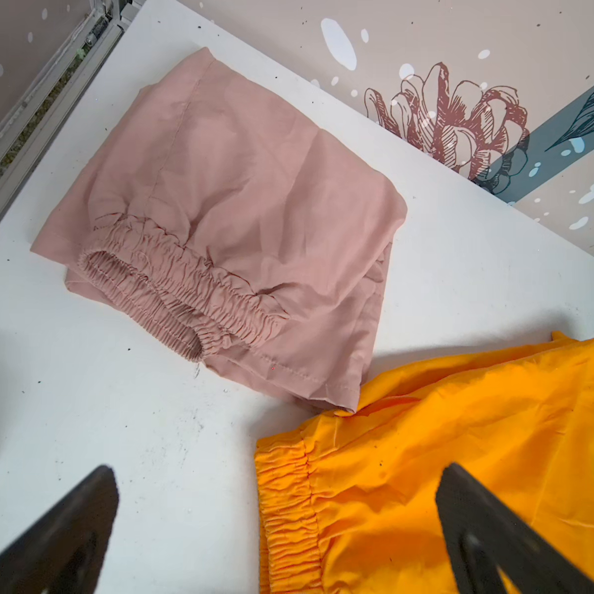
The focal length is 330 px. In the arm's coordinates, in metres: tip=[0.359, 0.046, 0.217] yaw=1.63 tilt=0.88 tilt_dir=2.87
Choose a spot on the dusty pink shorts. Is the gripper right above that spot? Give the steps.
Dusty pink shorts: at (230, 231)
Where the gripper would land: (180, 441)
Offset right in the image ≈ 0.024 m
Offset up in the image ≈ 0.163 m
Image right, in the arm's axes = (cos(yaw), sin(yaw)) = (cos(1.63), sin(1.63)) = (-0.059, 0.998)
Image up, in the arm's axes = (-sin(yaw), cos(yaw)) = (-0.998, -0.059)
Move = offset right × image right + offset up × image up = 0.024 × (-0.059, 0.998) + 0.163 × (-0.998, -0.059) = (-0.164, 0.014) m
New position = tip + move = (0.359, 0.046) + (-0.164, 0.014) = (0.195, 0.060) m
Length of the move = √((-0.164)² + 0.014²) = 0.165 m
Lined up (within 0.02 m)? 0.165 ≥ 0.02, so no
